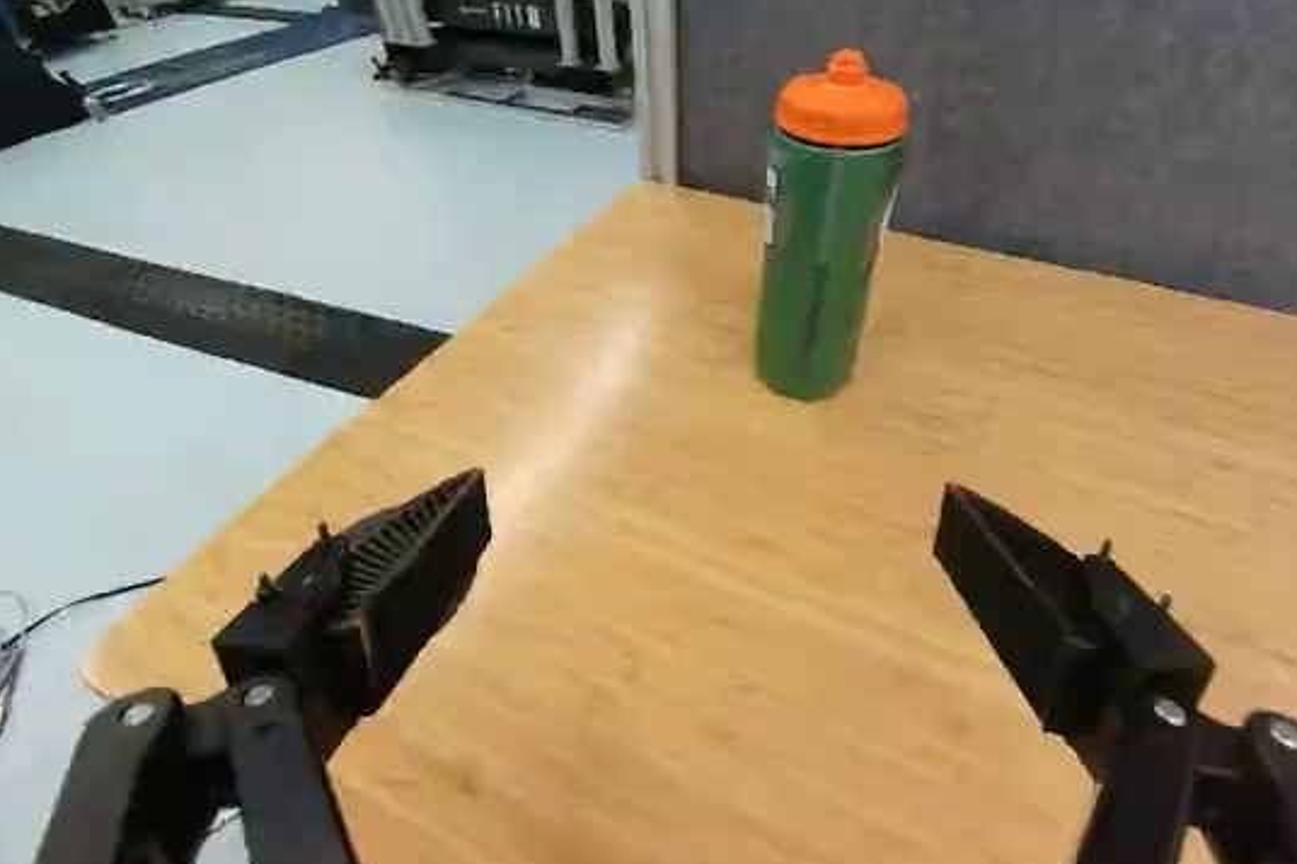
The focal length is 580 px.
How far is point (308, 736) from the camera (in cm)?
9.5
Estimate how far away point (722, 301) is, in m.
0.51
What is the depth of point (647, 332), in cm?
47.6
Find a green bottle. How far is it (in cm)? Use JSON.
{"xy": [838, 146], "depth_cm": 29.8}
